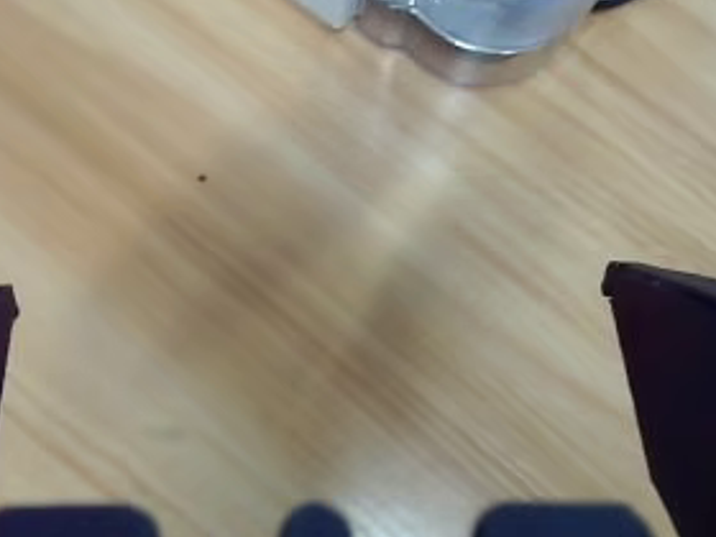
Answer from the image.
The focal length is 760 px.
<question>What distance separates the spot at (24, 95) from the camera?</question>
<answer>275 mm.</answer>
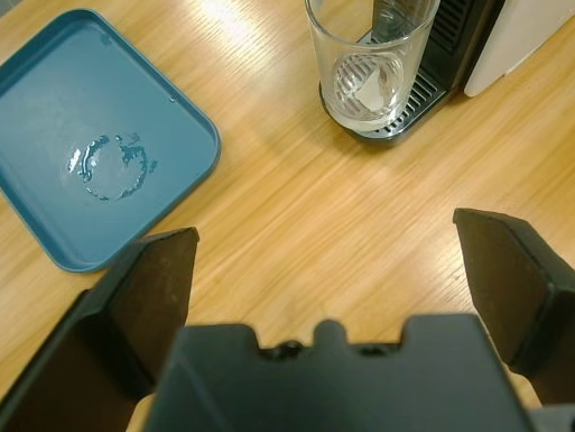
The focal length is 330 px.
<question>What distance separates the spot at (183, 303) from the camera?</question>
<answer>107 mm.</answer>
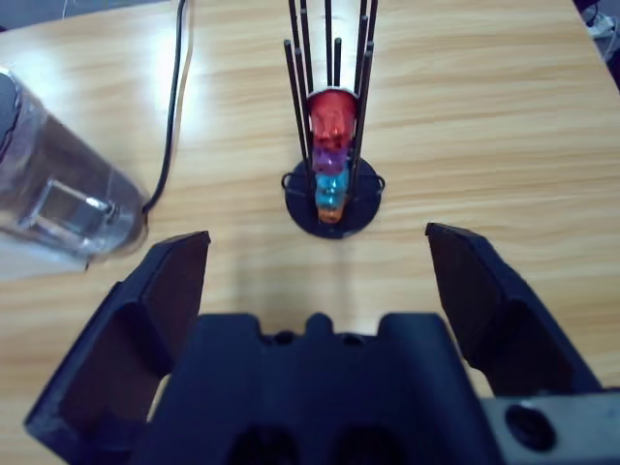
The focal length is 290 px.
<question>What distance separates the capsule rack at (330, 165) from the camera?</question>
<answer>201 mm.</answer>
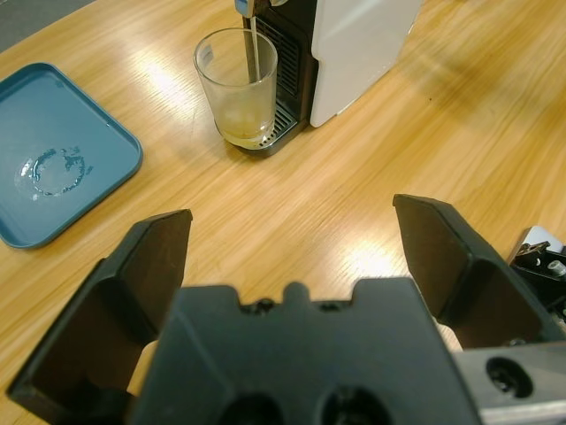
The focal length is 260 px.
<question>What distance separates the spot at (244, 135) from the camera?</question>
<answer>285 mm.</answer>
